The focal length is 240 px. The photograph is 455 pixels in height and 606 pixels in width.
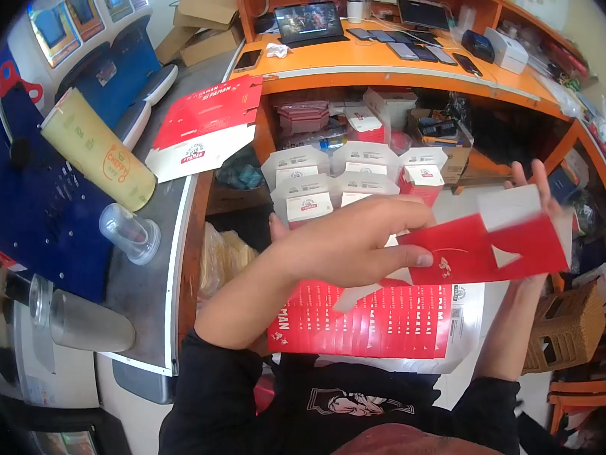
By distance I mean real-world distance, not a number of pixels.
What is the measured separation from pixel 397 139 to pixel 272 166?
2.233 feet

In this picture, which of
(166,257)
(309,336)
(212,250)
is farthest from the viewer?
(212,250)

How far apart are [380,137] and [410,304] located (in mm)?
734

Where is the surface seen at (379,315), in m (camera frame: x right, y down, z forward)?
(0.136, 0.158, 0.384)

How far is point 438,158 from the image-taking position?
2.925 ft

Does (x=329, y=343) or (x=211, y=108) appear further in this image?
(x=211, y=108)

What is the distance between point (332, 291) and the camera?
1.410 feet

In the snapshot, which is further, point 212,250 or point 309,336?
point 212,250

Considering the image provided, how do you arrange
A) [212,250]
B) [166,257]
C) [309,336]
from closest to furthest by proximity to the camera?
1. [166,257]
2. [309,336]
3. [212,250]

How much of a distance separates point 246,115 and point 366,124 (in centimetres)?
55.7

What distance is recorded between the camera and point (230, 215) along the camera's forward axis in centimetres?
150.4

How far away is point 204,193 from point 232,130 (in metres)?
0.154

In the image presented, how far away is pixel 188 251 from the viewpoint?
16.08 inches

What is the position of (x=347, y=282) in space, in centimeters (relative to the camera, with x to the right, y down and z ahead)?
(3.5, 4.4, 18.3)

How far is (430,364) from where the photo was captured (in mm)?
400

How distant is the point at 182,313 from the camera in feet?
1.155

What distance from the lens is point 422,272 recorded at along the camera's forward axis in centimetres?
21.3

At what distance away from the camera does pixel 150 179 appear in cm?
44.0

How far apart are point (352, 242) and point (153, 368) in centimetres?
37.8

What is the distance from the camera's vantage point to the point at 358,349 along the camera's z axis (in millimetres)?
376

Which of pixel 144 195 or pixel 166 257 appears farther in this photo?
pixel 144 195

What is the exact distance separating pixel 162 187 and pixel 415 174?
921mm

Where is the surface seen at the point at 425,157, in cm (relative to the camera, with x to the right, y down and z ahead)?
(54.0, -31.2, 89.9)
